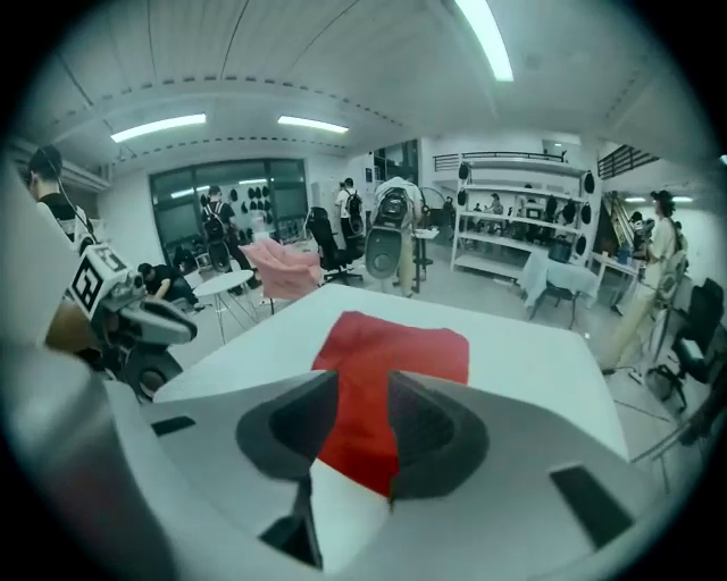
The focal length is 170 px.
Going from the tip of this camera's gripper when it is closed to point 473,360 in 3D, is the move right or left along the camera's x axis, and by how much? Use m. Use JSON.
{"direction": "right", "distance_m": 0.216}

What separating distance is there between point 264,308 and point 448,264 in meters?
3.221

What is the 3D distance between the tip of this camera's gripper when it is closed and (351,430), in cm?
14.9

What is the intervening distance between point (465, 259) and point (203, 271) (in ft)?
16.594

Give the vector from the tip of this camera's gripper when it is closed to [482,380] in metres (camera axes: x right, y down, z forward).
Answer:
(0.210, 0.105, 0.126)

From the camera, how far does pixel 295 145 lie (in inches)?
126.35

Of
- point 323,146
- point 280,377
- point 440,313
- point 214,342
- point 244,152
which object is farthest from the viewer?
point 323,146

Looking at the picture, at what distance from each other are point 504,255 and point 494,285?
131.9cm

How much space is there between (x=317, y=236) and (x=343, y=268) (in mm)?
702

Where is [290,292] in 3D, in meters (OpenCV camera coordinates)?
(-0.716, 0.047, 1.639)

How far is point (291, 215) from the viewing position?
4055 mm

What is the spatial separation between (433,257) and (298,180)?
12.729 feet

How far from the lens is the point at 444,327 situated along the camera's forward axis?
1.215 ft

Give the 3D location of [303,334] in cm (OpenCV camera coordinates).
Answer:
(-13.5, 10.9, 38.0)

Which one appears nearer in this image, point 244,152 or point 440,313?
point 440,313

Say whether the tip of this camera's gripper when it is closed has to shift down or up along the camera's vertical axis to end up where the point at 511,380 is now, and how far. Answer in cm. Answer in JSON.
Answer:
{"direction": "down", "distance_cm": 10.8}

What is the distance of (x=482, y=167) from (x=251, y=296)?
426.7 cm

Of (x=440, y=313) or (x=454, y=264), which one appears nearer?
(x=440, y=313)

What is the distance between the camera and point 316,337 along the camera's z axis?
0.370m

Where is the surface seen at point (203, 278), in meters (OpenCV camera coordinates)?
(-3.071, -0.174, 2.633)

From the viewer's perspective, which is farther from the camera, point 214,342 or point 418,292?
point 418,292

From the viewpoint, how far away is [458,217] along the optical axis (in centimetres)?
245.2

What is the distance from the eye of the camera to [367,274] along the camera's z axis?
2846 millimetres

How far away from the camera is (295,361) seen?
0.306 m

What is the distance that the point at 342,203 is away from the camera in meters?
3.546

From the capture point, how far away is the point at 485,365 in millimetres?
258

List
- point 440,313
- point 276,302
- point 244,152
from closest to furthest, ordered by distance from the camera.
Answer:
1. point 440,313
2. point 276,302
3. point 244,152
